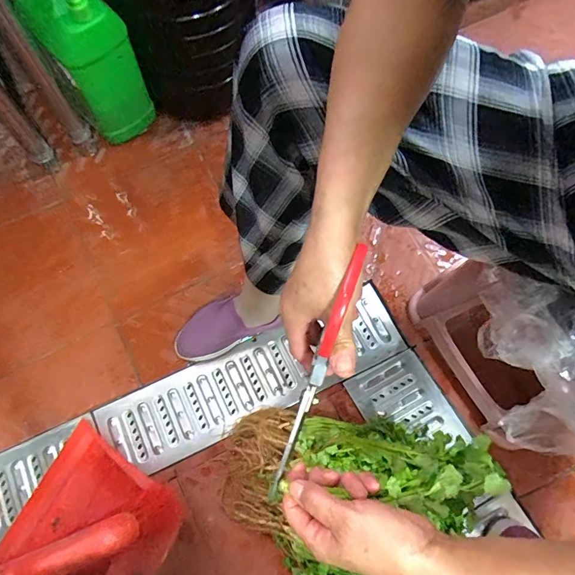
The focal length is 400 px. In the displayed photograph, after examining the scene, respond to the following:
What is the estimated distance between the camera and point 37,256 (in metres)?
0.78

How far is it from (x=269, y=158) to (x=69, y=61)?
46.8 cm

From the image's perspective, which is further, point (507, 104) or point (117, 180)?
point (117, 180)

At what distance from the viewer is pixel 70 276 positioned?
775 mm

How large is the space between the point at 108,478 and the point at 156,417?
12.1 centimetres

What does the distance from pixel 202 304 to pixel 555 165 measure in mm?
596

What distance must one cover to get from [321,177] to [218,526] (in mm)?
598

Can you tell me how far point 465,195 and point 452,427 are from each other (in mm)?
472

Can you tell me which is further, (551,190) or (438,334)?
(438,334)

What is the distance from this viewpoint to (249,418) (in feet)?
2.24

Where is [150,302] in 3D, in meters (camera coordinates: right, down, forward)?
(-0.268, 0.031, 0.770)

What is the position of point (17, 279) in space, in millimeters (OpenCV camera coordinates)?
(-526, -14, 764)

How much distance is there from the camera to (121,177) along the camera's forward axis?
33.73 inches

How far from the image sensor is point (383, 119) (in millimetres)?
322

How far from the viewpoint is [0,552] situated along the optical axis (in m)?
0.59

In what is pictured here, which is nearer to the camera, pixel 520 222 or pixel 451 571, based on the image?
pixel 451 571

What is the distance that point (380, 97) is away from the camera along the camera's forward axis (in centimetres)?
31.9

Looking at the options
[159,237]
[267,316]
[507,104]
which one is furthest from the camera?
[159,237]

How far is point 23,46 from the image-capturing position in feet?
2.29

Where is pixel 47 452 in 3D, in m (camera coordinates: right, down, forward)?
(-0.421, 0.289, 0.664)

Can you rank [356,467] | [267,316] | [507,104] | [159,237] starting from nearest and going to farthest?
[507,104], [356,467], [267,316], [159,237]

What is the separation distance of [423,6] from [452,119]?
10.6 centimetres

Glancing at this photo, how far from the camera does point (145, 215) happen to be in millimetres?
832
